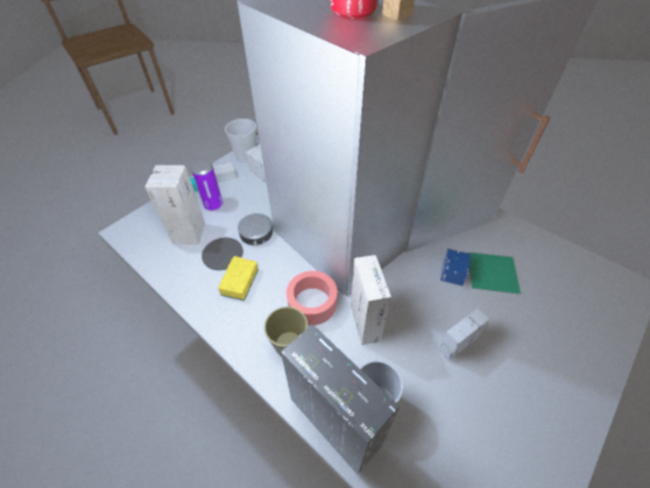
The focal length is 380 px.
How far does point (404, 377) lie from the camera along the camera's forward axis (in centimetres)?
73.2

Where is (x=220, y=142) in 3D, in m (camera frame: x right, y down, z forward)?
(-0.641, -0.622, 2.313)

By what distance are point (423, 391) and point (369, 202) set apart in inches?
14.31

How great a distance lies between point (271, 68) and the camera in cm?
59.0

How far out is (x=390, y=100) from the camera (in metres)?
0.527

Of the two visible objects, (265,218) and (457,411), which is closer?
(457,411)

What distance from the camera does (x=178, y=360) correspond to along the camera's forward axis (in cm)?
143.6

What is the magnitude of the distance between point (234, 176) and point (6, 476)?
1191 mm

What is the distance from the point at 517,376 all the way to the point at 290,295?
1.504 feet

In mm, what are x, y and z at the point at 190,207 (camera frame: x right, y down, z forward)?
(-313, -84, 878)

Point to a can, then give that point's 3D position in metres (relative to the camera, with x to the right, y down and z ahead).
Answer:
(207, 185), at (-0.294, -0.146, 0.945)

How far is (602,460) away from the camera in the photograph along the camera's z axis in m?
1.233

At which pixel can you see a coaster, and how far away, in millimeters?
[221,253], 919 millimeters

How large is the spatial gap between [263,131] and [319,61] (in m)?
0.251

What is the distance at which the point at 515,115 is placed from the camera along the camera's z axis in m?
0.717

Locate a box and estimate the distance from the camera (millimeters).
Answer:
[463,333], 705 millimeters

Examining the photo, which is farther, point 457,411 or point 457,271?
point 457,271

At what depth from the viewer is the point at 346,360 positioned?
53.9 centimetres

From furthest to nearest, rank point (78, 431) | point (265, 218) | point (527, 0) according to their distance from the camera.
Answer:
point (78, 431) > point (265, 218) > point (527, 0)

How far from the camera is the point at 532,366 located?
747 millimetres
